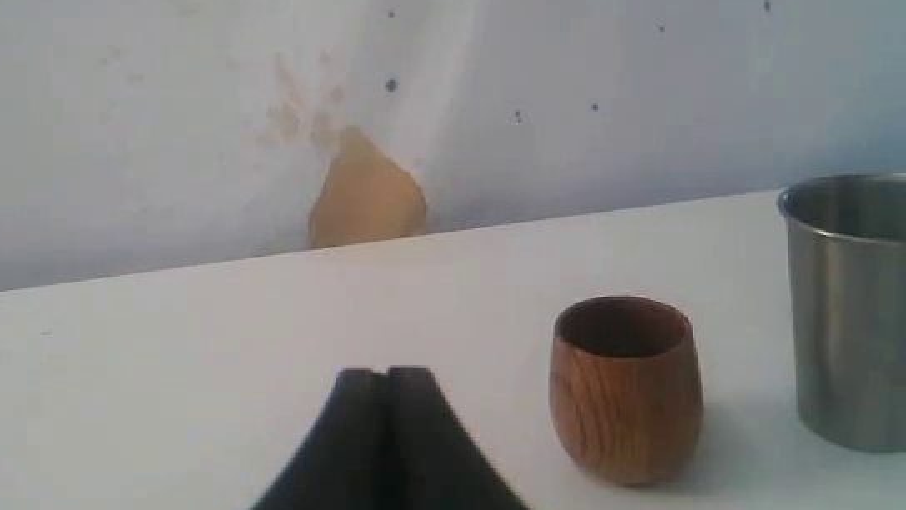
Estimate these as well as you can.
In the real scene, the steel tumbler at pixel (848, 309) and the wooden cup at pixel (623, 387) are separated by five inches, point to point.
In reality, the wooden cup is three inches wide.
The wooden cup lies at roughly fifteen inches from the camera.
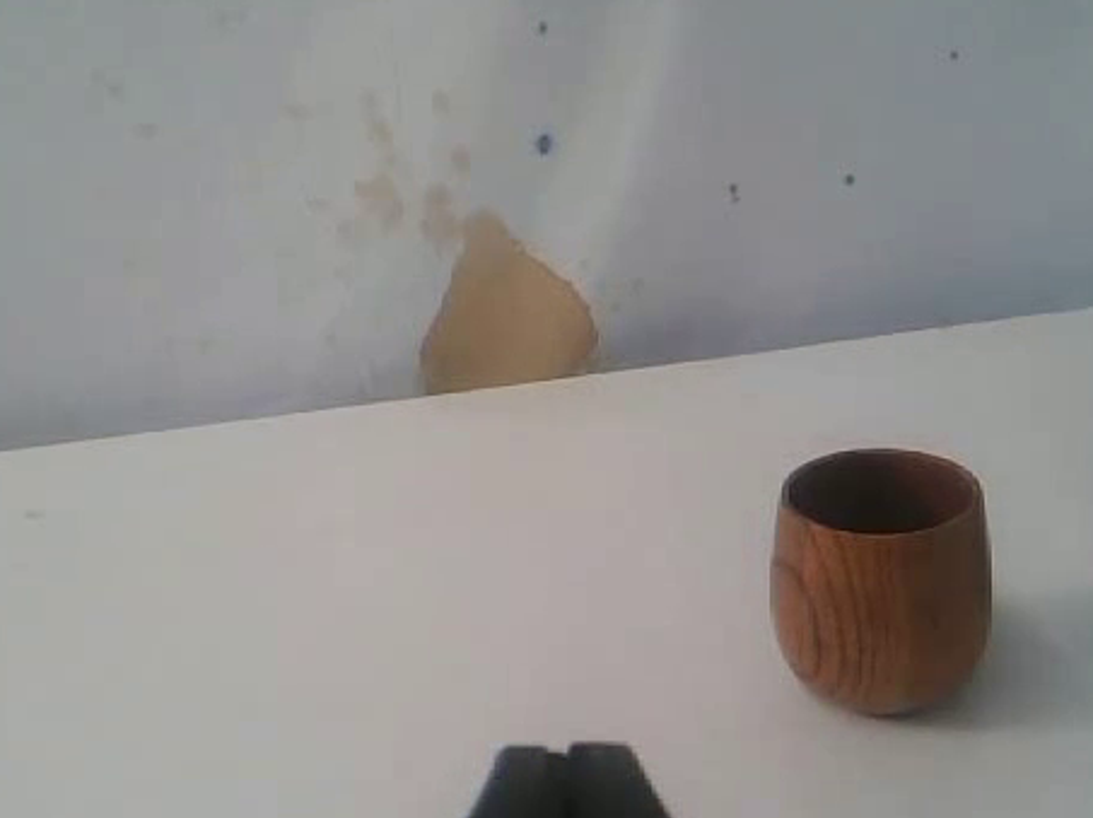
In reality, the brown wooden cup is three inches wide.
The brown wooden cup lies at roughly fifteen inches from the camera.
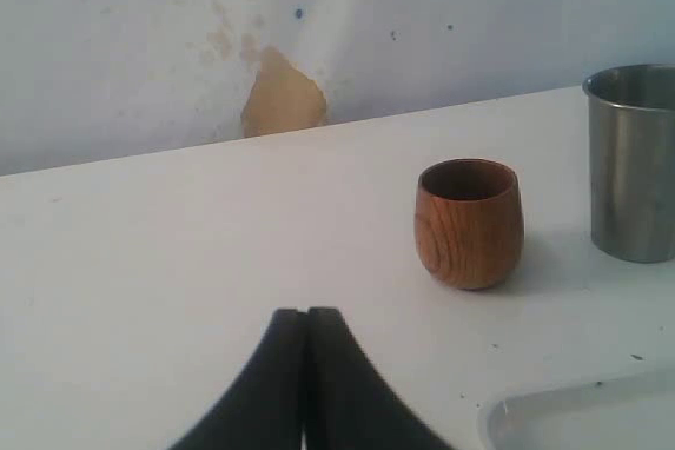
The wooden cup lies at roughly fifteen inches from the camera.
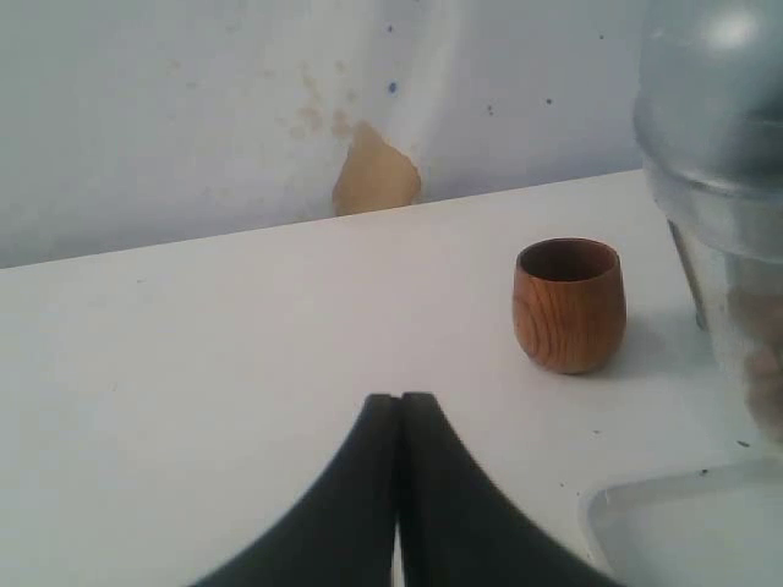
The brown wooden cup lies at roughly fifteen inches from the camera.
